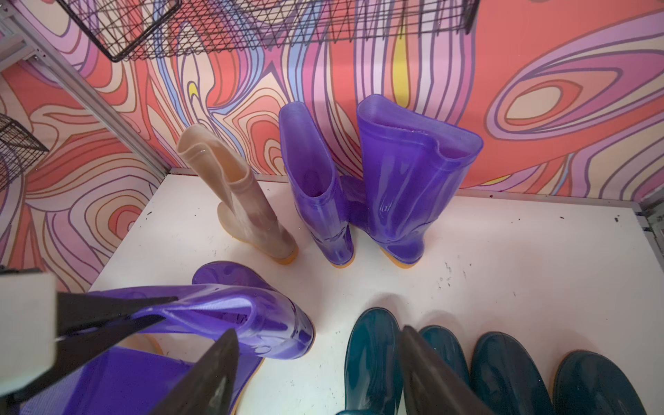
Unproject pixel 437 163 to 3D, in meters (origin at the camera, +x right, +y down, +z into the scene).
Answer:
(0.119, -0.041, 0.236)

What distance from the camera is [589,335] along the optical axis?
342 millimetres

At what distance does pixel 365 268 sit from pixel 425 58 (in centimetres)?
35.2

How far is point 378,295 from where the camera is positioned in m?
0.431

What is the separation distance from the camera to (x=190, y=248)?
57.6 centimetres

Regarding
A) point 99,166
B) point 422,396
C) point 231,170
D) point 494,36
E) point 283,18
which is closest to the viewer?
point 422,396

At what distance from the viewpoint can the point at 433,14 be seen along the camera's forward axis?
0.318m

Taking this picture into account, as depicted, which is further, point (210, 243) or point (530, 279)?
point (210, 243)

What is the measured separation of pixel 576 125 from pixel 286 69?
19.37 inches

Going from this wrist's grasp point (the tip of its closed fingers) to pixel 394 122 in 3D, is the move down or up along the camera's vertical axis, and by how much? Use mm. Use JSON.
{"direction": "up", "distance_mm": 144}

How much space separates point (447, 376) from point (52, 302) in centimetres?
19.5

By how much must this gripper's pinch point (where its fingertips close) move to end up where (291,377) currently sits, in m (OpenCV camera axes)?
(-0.049, 0.218, 0.298)

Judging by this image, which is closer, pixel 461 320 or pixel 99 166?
pixel 461 320

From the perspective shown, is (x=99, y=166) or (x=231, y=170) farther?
(x=99, y=166)

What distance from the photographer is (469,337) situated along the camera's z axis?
0.371 metres

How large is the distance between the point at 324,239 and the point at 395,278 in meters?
0.178

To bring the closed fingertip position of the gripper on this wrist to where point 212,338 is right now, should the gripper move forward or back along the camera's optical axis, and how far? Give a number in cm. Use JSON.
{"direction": "forward", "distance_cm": 7.2}

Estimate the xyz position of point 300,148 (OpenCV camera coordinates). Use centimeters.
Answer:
(-2.4, -6.6, 27.8)

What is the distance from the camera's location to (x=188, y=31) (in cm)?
42.1

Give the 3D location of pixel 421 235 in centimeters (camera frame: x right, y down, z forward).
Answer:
(16.0, 4.2, 37.0)

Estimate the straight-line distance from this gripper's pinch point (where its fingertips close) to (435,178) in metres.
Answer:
0.210

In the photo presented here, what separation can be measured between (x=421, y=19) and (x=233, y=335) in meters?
0.414

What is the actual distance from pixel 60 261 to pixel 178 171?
1.157 ft

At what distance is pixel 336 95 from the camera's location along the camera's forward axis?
447 millimetres

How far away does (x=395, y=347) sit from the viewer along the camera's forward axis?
342mm

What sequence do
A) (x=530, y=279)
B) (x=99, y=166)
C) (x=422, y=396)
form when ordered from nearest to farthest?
(x=422, y=396) < (x=530, y=279) < (x=99, y=166)

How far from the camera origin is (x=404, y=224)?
337 mm
